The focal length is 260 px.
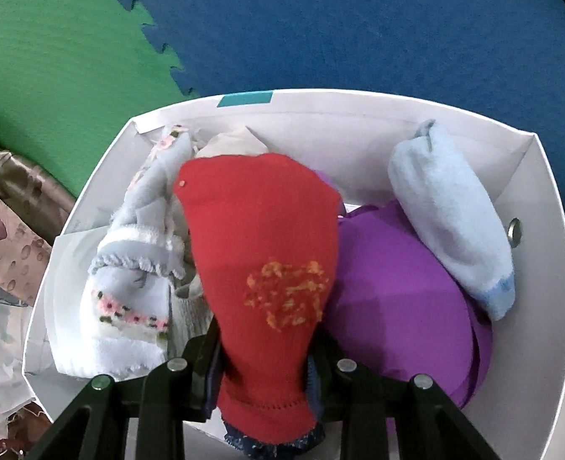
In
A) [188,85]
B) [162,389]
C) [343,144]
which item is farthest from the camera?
[188,85]

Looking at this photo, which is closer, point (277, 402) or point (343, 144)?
point (277, 402)

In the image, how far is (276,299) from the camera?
0.299ft

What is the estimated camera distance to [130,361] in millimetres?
108

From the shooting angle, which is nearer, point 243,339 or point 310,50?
point 243,339

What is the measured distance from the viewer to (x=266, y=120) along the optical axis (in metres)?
0.153

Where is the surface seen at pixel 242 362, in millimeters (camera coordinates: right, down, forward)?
(-15, 52, 91)

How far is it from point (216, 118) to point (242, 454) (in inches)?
9.98

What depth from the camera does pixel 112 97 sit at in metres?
0.292

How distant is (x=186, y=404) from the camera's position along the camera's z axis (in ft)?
0.216

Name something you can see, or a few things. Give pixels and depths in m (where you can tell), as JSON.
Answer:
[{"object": "white XINCCI box", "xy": [551, 293]}, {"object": "red garment", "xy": [261, 259], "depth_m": 0.092}, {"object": "purple garment", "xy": [400, 293]}, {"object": "light blue sock", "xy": [446, 217], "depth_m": 0.110}]

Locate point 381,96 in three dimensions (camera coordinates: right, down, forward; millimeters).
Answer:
(57, -76, 125)

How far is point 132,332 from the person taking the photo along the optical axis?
4.29 inches

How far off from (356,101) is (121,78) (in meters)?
0.327

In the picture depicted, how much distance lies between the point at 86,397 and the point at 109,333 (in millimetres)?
59

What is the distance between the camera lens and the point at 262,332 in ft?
0.295

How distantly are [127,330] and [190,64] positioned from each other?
0.294m

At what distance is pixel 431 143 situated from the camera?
0.114 m
